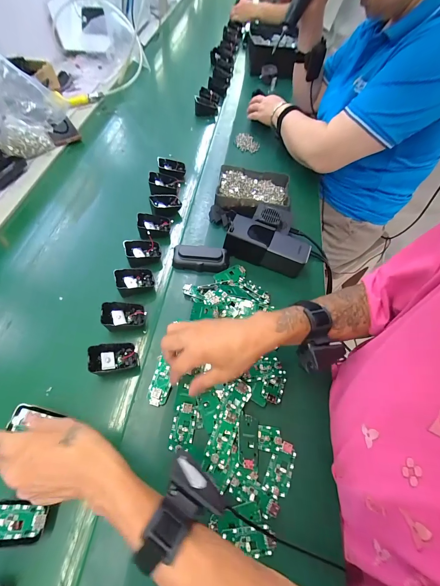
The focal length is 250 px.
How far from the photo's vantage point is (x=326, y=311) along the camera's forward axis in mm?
354

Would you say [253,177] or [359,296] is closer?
[359,296]

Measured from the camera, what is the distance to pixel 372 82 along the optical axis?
0.565m

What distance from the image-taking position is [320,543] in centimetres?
29.9

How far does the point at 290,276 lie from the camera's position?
51.4 cm

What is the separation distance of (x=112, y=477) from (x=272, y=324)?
9.32 inches

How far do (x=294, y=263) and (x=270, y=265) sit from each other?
0.149 ft

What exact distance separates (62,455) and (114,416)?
121 millimetres

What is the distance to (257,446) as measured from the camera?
13.43 inches

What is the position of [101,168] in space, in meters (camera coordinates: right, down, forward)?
(-0.394, -0.405, 0.824)

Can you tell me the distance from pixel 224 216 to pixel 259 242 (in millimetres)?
123

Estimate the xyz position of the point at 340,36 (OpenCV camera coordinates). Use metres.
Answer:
(0.527, -1.142, 1.262)

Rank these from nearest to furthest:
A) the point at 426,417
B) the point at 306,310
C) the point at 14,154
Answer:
the point at 426,417, the point at 306,310, the point at 14,154

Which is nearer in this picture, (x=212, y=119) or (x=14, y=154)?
(x=14, y=154)

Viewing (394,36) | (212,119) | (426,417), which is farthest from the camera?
(212,119)

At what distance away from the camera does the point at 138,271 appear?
0.465m

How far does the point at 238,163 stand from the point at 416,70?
0.383 m

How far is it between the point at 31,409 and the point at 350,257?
2.857 ft

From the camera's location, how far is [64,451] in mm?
234

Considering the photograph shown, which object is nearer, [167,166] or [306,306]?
[306,306]

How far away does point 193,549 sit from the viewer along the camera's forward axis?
0.660ft

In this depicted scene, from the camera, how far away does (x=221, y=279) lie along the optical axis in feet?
1.587

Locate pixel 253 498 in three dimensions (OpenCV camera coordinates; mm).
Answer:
(40, 260, 307)
